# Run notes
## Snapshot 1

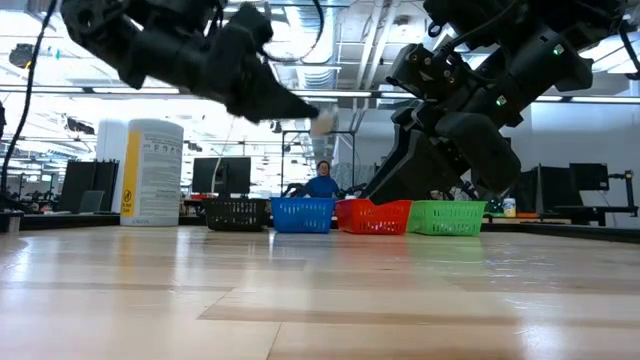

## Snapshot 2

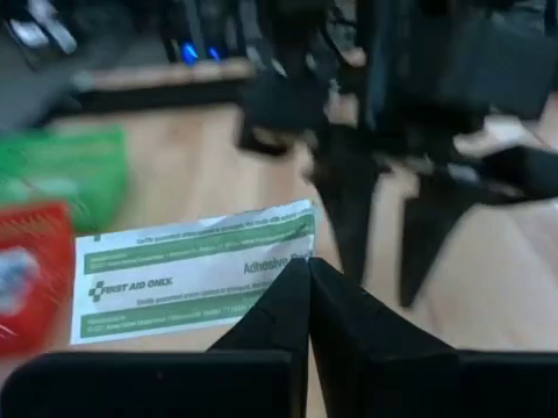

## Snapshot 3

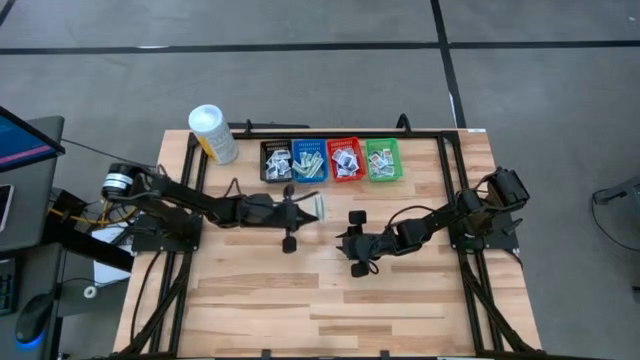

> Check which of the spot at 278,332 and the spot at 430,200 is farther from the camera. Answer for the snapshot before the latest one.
spot at 430,200
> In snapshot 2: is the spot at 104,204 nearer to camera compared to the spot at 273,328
No.
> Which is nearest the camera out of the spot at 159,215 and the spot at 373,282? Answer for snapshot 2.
spot at 373,282
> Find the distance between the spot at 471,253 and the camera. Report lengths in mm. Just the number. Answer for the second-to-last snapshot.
292
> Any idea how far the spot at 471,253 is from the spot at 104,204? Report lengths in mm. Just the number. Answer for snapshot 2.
321
